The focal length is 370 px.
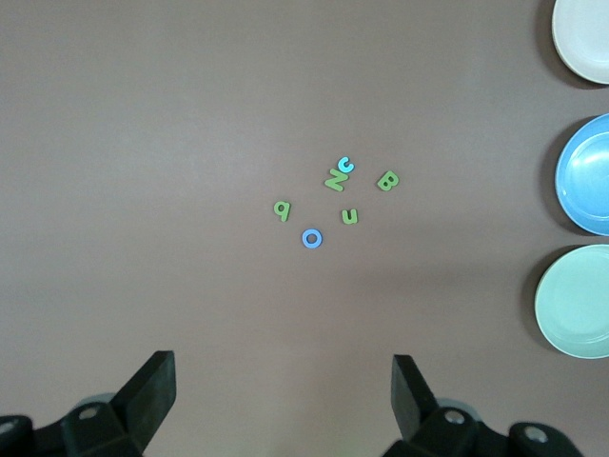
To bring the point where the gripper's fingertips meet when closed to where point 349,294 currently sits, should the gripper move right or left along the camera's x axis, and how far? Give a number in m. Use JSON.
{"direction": "right", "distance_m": 0.084}

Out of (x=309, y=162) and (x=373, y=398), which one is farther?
(x=373, y=398)

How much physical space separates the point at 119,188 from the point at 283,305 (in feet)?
1.137

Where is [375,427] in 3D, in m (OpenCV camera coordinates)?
(0.125, 0.360, 0.676)

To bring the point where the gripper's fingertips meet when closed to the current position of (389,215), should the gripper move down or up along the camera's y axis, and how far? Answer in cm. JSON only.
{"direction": "up", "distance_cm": 9.1}

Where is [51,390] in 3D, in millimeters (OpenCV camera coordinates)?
(-478, 296, 683)

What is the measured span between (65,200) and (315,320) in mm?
484

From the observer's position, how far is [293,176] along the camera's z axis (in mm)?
622

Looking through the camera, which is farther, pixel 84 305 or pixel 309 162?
pixel 84 305

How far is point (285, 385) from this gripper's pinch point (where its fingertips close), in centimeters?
55.0

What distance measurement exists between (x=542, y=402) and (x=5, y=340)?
0.987 m

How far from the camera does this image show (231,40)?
59.6 cm

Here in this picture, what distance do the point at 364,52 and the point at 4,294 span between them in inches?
29.93

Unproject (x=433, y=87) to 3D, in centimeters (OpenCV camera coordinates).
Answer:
(20.5, -23.7, 59.7)

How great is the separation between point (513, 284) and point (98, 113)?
2.511 feet

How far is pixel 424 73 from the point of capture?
595mm

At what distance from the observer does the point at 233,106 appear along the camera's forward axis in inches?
23.97

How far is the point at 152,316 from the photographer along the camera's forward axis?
659 millimetres

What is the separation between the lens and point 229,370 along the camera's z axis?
66.9 cm

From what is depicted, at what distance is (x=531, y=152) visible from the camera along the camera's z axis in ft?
1.989

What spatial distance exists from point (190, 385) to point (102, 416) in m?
0.635

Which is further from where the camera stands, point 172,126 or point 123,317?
point 123,317

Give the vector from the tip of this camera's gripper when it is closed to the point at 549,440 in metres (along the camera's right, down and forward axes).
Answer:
(0.072, -0.010, -0.071)

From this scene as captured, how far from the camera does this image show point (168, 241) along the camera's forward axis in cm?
64.1

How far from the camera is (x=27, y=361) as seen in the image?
0.677m
